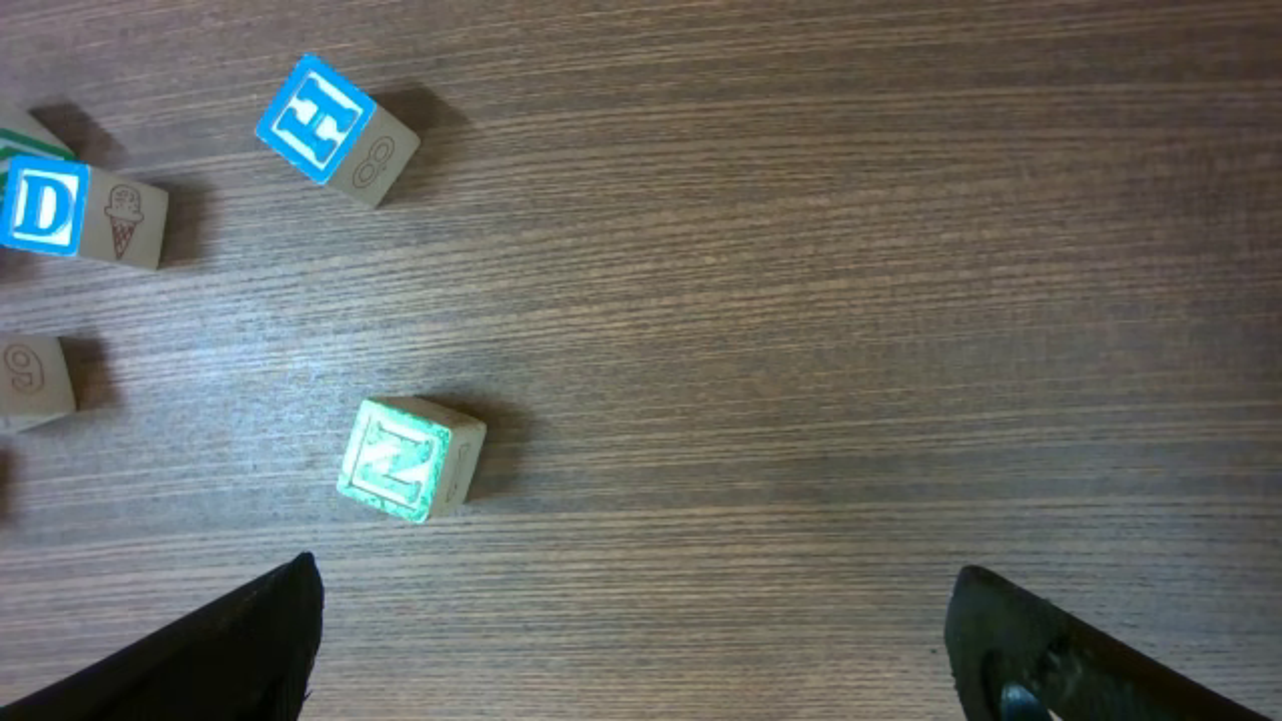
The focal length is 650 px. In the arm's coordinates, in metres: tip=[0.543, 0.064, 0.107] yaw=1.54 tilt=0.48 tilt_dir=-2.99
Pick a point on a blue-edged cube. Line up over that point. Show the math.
Blue-edged cube: at (327, 127)
Where the gripper would land: (669, 484)
Error right in the picture ≈ -0.100 m
Error up in the picture ≈ 0.107 m
Picture right, in the arm's axes = (cos(yaw), sin(yaw)) = (cos(1.54), sin(1.54)) = (0.031, 1.000)
Picture up, in the arm's axes = (-sin(yaw), cos(yaw)) = (-1.000, 0.031)
Move = error right × picture right + error up × picture up = -0.100 × (0.031, 1.000) + 0.107 × (-1.000, 0.031) = (-0.110, -0.097) m
New position = tip + move = (0.543, 0.064) + (-0.110, -0.097) = (0.433, -0.033) m
Distance to move = √((-0.110)² + (-0.097)²) = 0.147 m
Lined up to begin with (within 0.02 m)? 0.147 ≥ 0.02, so no
